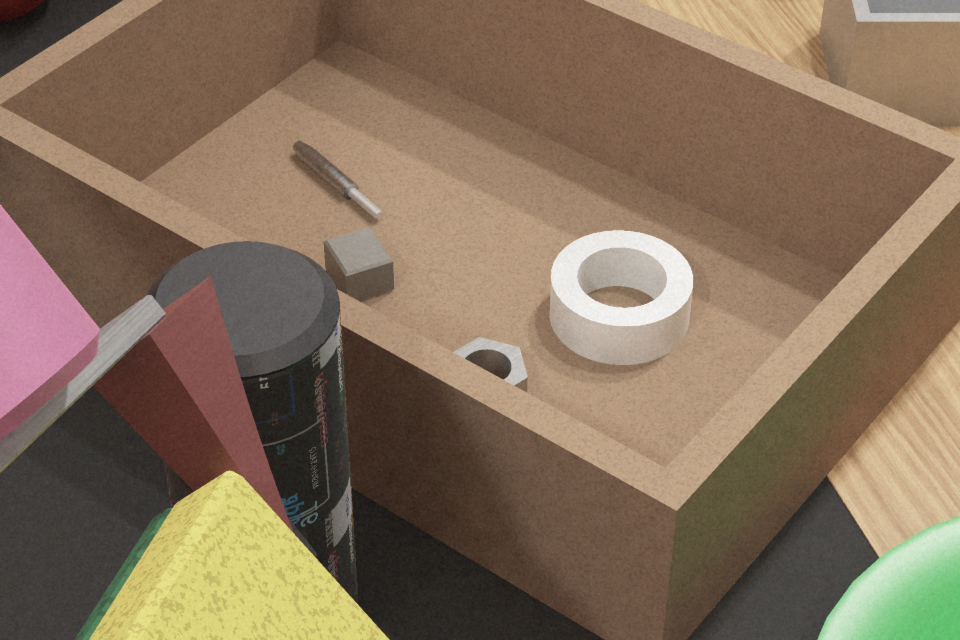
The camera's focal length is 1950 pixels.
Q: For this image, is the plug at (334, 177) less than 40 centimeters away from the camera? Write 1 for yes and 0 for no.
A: 0
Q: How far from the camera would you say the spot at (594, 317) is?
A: 67.7 centimeters.
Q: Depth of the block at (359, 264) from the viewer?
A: 70.1 centimeters.
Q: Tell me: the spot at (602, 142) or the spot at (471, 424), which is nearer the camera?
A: The spot at (471, 424).
